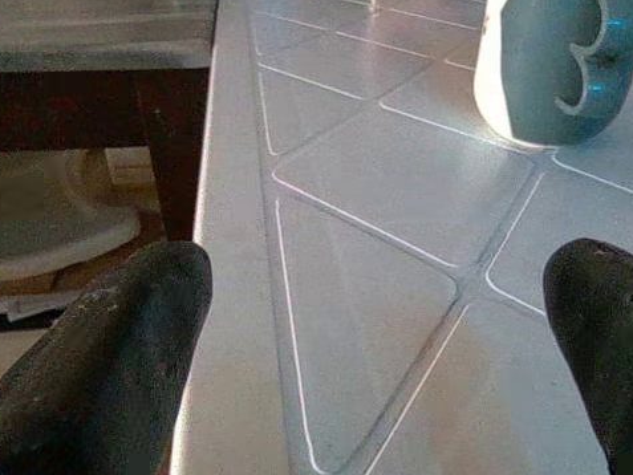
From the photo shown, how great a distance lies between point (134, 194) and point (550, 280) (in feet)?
2.977

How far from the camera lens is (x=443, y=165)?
25.6 centimetres

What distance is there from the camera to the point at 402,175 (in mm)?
247

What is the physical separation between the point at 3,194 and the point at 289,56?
0.729 metres

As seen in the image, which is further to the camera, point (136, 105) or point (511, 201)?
point (136, 105)

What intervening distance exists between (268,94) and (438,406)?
23.0 centimetres

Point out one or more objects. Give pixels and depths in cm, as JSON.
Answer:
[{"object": "mug", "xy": [567, 35], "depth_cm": 22.2}]

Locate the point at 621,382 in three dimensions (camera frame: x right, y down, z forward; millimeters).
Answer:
(44, 21, 74)

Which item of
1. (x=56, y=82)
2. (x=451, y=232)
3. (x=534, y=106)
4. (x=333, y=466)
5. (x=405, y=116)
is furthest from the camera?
(x=56, y=82)

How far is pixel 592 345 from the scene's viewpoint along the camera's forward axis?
0.083 metres

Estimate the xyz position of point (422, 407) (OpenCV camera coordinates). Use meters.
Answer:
(0.029, 0.046, 0.143)

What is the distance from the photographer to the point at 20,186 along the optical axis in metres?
0.921

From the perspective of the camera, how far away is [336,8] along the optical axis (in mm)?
491

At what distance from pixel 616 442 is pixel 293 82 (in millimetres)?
298

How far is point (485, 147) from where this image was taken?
0.890 feet

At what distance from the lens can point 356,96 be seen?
32.2cm

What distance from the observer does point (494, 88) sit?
25.6 cm

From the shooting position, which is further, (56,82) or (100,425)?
(56,82)
